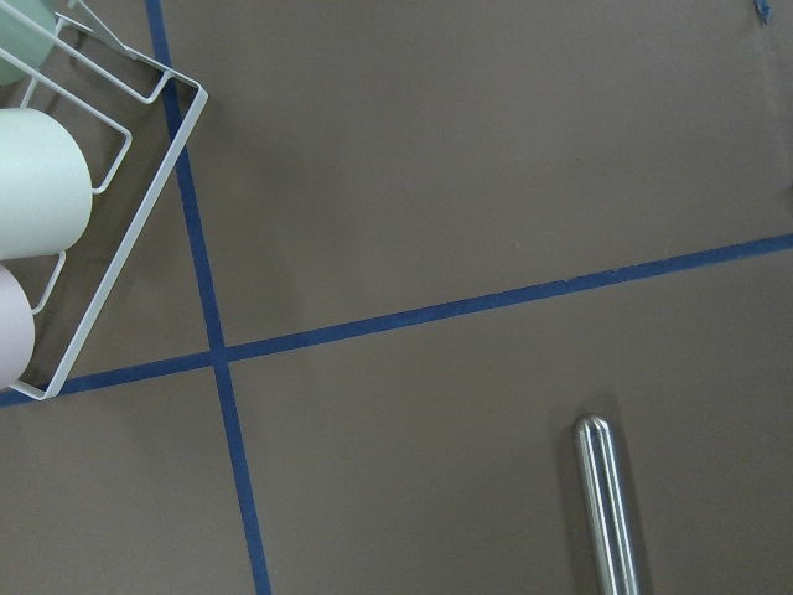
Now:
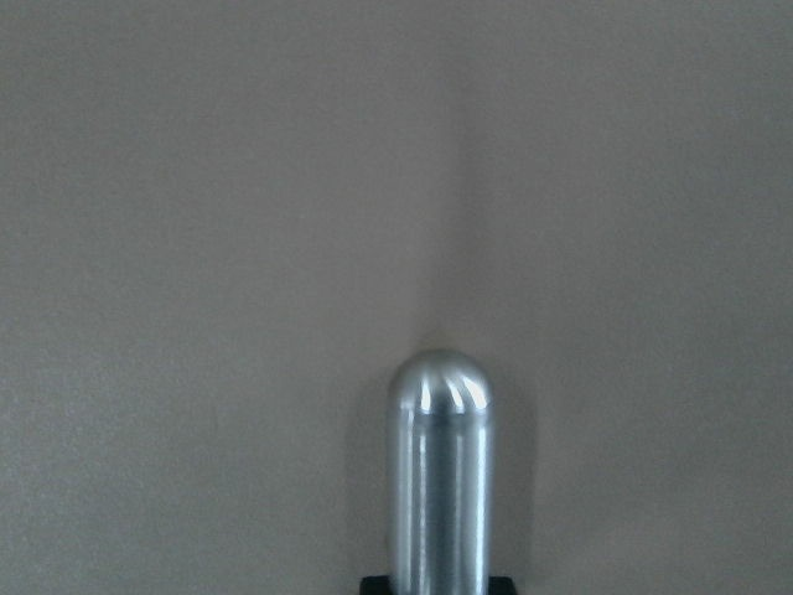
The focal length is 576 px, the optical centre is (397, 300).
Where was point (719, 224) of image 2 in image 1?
[669, 355]
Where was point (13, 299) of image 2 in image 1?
[433, 422]
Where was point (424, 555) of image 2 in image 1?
[598, 498]
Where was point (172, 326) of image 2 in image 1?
[488, 423]
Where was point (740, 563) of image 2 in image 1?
[729, 491]
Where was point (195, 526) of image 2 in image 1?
[502, 509]
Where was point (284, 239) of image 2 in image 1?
[524, 385]
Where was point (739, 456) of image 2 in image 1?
[709, 441]
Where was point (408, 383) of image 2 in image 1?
[576, 431]
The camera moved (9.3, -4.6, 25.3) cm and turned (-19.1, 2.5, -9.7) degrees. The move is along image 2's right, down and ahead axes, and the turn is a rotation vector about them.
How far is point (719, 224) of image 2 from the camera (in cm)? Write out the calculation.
In image 1: (669, 355)
Lens distortion: small
Corrected for the turn = (669, 355) rotated by (19.1, -2.5, 9.7) degrees = (645, 205)
Disparity in x = 645 − 719 = -74 px
Pixels from centre = 645 − 397 = 248 px
Depth = (focal length × move right − pixels from centre × move ahead) / disparity = (576 × 9.3 − 248 × 25.3) / (-74) = (5356.8 − 6274.4) / (-74) = -917.6 / (-74) = 12.4 cm
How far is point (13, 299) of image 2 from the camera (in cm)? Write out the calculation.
In image 1: (433, 422)
Lens distortion: small
Corrected for the turn = (433, 422) rotated by (19.1, -2.5, 9.7) degrees = (403, 231)
Disparity in x = 403 − 13 = 390 px
Pixels from centre = 403 − 397 = 6 px
Depth = (focal length × move right − pixels from centre × move ahead) / disparity = (576 × 9.3 − 6 × 25.3) / 390 = (5356.8 − 151.8) / 390 = 5205 / 390 = 13.3 cm
